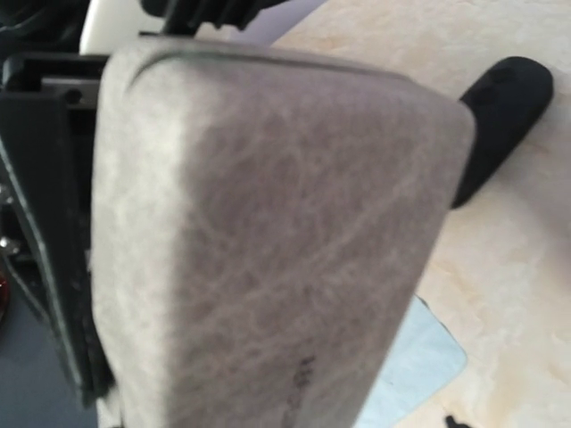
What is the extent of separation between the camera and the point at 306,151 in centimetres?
5.8

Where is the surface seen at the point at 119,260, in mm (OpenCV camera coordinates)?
(-25, 7, 67)

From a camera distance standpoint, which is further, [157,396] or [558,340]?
[558,340]

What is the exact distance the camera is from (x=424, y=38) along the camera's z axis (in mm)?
479

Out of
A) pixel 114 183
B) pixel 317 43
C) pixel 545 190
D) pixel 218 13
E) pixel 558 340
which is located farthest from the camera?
pixel 317 43

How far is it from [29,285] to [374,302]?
9.6 cm

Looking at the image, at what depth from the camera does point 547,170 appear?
33.5cm

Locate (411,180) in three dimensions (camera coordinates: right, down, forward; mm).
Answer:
(22, -6, 74)

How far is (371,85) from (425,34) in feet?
1.576

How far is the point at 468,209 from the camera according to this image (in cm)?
35.9

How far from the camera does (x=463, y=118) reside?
78mm

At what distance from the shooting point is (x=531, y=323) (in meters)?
0.291

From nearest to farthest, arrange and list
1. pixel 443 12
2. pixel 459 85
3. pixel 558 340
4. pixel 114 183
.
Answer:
1. pixel 114 183
2. pixel 558 340
3. pixel 459 85
4. pixel 443 12

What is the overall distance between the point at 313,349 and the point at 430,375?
0.883 ft

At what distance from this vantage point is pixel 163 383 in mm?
65

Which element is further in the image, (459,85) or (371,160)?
(459,85)

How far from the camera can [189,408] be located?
7.1 cm

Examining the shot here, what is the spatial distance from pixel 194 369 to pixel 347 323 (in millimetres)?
32

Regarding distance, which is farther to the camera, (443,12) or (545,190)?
(443,12)

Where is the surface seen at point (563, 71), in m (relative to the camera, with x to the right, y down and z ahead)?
(0.257, -0.130, 0.364)

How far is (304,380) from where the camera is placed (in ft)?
0.285

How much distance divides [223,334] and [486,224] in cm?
32.7
